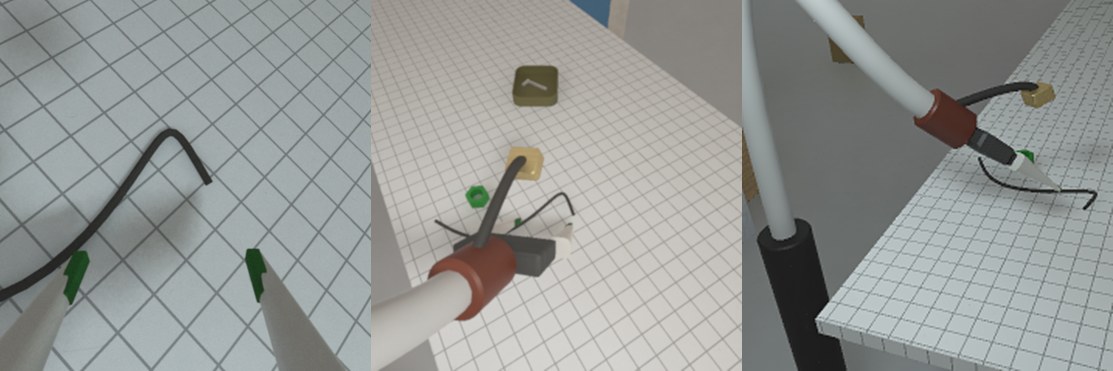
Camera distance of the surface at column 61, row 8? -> 214 millimetres.
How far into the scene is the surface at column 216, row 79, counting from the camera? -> 227 millimetres.
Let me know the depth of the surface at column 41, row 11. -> 209 millimetres.
